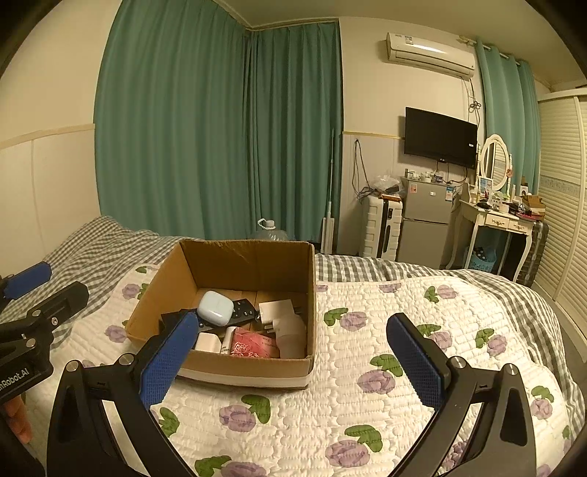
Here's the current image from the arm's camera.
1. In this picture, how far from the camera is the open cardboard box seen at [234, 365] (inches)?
approximately 8.1 in
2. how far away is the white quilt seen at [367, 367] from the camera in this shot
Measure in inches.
approximately 10.6 in
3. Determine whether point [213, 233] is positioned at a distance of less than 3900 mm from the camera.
yes
